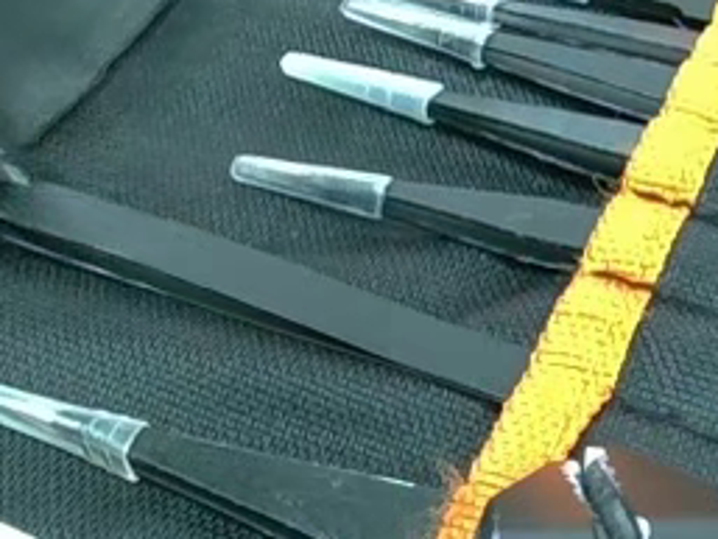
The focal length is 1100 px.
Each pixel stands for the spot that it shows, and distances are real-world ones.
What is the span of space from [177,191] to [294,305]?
0.101 feet

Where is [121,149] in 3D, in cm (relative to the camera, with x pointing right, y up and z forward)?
(-3.3, 1.6, 16.1)

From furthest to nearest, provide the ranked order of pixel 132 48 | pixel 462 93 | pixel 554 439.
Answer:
pixel 132 48, pixel 462 93, pixel 554 439

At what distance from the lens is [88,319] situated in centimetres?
13.6

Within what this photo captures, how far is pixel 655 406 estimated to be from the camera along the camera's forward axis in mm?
115

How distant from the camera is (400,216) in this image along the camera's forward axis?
0.138m

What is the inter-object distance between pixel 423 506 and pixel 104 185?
0.231 feet

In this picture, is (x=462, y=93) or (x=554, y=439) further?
(x=462, y=93)

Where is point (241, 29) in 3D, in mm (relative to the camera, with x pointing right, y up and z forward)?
(-18, 37, 182)

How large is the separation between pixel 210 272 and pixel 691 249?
58 millimetres

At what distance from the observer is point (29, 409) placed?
12.6cm

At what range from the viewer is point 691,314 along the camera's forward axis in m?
0.121

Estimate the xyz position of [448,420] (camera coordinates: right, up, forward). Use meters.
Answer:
(0.010, -0.017, 0.118)

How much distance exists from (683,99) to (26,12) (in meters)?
0.098

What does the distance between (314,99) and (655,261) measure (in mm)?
60

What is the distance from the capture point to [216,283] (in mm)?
135

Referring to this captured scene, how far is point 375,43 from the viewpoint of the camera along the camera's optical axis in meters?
0.170

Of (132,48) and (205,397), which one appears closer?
(205,397)

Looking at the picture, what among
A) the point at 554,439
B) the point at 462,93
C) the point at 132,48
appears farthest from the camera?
the point at 132,48

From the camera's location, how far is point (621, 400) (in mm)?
116

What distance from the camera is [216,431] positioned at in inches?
4.75

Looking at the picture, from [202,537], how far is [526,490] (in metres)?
0.037
